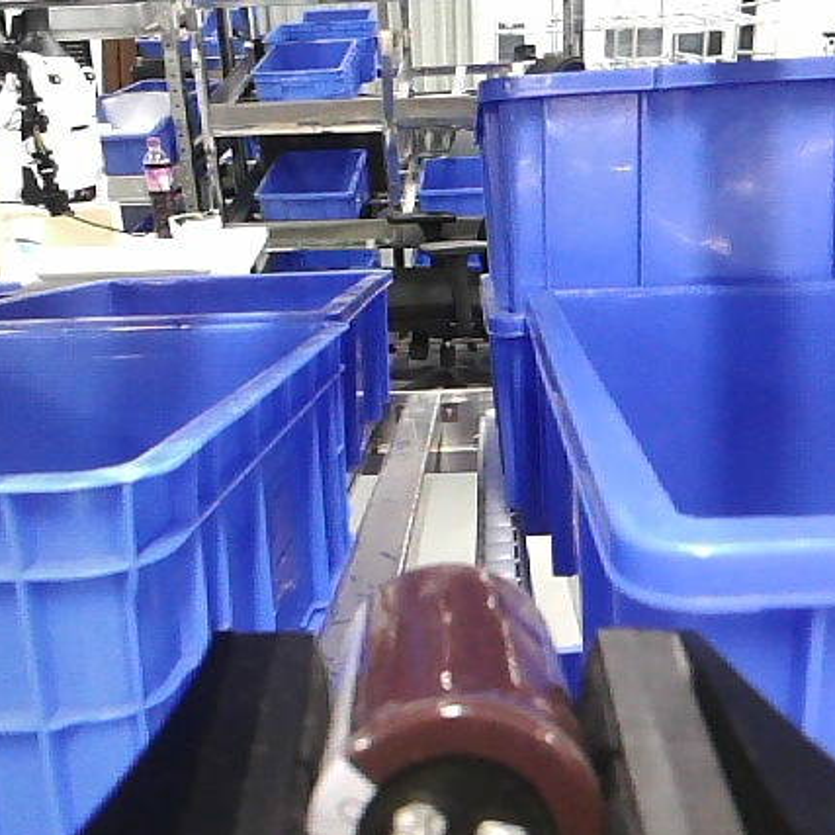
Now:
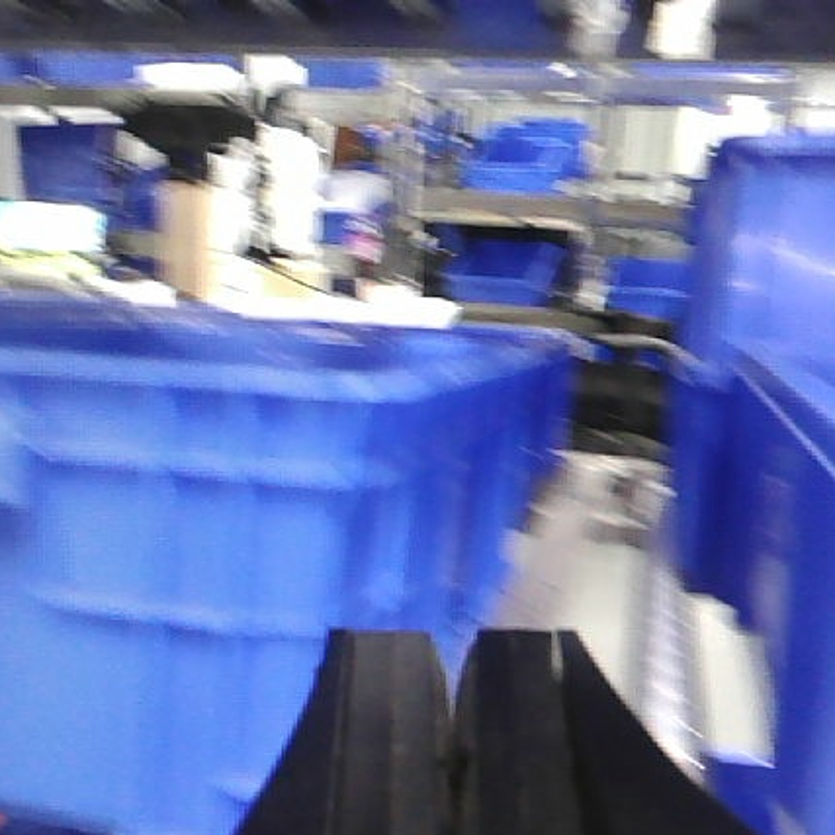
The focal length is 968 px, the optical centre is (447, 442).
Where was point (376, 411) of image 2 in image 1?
[141, 487]
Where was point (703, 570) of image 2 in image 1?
[527, 502]
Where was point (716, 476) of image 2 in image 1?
[528, 414]
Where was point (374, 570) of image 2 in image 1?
[180, 626]
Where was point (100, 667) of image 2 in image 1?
out of view
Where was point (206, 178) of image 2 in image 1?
out of view
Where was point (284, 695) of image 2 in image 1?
[105, 773]
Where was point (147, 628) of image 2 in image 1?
out of view
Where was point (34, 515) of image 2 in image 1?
out of view
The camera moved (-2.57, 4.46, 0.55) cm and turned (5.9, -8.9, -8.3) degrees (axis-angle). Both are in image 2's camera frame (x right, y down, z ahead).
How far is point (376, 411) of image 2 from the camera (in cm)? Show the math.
Same point in image 1: (141, 487)
Lens distortion: small
Without the rotation = (141, 487) rotated by (-5.9, 8.9, 8.3) degrees = (288, 551)
Disparity in y = 551 - 411 = 140 px
Pixels from centre = 551 - 442 = 109 px
Depth = (focal length · move down - pixels from centre · move ahead) / disparity = (968 · 4.46 - 109 · 0.55) / 140 = (4317.28 - 59.95) / 140 = 4257.33 / 140 = 30.4 cm
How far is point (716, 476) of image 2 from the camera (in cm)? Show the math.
Same point in image 1: (528, 414)
Lens distortion: small
Without the rotation = (528, 414) rotated by (-5.9, 8.9, 8.3) degrees = (679, 538)
Disparity in y = 538 - 476 = 62 px
Pixels from centre = 538 - 442 = 96 px
Depth = (focal length · move down - pixels from centre · move ahead) / disparity = (968 · 4.46 - 96 · 0.55) / 62 = (4317.28 - 52.8) / 62 = 4264.48 / 62 = 68.8 cm
